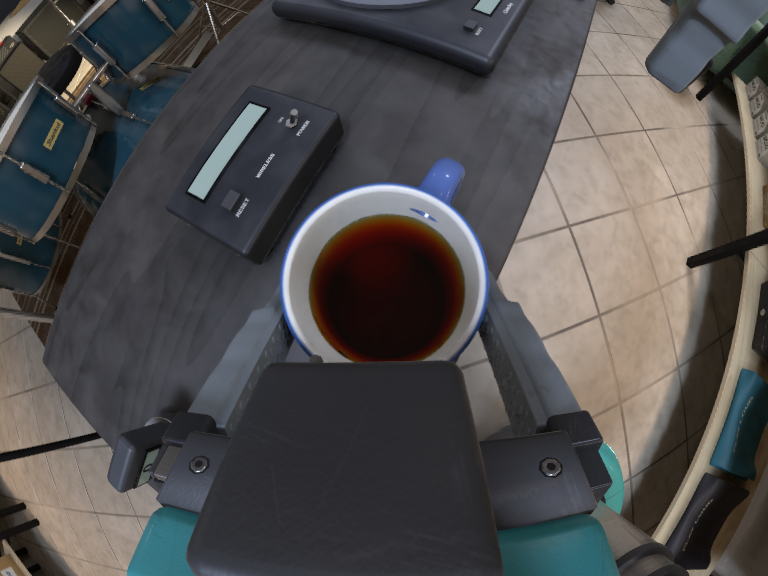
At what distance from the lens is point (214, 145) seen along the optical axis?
26.8cm

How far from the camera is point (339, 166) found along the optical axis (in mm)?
306

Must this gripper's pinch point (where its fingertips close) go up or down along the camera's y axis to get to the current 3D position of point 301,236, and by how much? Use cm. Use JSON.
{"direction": "up", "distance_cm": 1.8}

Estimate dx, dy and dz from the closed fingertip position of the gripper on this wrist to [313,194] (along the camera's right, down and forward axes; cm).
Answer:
(-6.6, -8.4, 13.4)

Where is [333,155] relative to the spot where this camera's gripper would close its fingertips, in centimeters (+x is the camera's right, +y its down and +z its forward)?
(-5.0, -12.5, 14.0)

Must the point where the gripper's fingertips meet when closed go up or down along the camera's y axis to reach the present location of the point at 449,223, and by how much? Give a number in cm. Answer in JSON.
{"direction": "up", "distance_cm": 2.4}

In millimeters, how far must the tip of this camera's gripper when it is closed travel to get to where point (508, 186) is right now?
196

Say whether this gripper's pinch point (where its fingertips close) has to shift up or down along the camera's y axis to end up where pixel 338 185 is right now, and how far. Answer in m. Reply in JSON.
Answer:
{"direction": "up", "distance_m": 0.093}

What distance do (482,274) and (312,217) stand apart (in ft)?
0.23

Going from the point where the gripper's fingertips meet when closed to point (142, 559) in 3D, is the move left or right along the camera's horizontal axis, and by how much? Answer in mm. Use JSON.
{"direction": "left", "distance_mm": 41}

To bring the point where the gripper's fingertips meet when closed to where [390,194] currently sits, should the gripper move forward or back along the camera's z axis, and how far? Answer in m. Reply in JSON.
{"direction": "back", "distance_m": 0.034}

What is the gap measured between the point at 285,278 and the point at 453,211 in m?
0.07

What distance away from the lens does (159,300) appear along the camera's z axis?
0.966ft

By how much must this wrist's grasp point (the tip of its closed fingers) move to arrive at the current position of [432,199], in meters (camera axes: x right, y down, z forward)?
(0.018, -0.033, -0.039)

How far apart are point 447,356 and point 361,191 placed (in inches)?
2.82

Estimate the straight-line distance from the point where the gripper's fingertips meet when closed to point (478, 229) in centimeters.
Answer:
15.6

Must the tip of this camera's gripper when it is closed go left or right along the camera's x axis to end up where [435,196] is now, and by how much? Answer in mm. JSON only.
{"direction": "right", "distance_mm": 19}

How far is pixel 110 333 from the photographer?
0.957ft

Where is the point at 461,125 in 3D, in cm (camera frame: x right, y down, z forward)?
(7.7, -16.2, 30.9)

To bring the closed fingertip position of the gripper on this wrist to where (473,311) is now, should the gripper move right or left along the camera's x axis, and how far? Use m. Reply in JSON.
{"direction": "right", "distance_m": 0.032}
